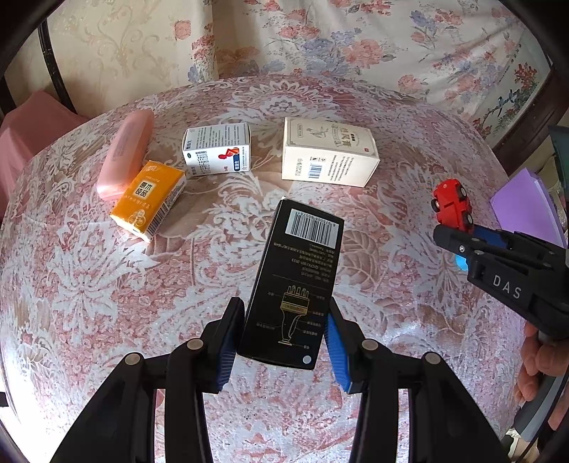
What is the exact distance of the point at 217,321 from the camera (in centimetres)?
9.3

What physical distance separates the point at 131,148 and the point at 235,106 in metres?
0.17

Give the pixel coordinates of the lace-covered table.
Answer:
[106,303]

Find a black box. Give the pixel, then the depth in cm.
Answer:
(295,278), 10.3 cm

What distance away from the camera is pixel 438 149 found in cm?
29.9

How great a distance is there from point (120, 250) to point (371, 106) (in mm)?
440

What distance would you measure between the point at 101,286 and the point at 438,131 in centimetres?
61.8

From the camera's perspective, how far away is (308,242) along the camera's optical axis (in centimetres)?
10.9

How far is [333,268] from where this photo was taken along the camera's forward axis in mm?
108

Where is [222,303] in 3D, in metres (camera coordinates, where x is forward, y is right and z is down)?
(0.177, -0.050, 0.049)

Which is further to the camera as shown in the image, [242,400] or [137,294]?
[137,294]

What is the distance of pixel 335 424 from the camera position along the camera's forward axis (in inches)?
5.55

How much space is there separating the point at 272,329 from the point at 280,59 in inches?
25.75

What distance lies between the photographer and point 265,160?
238 millimetres

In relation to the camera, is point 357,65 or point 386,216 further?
point 357,65

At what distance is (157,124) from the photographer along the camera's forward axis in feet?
0.83

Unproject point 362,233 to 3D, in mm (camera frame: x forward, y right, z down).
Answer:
(211, 83, -13)

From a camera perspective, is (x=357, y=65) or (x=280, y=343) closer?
(x=280, y=343)

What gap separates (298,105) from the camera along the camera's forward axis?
28.9 cm
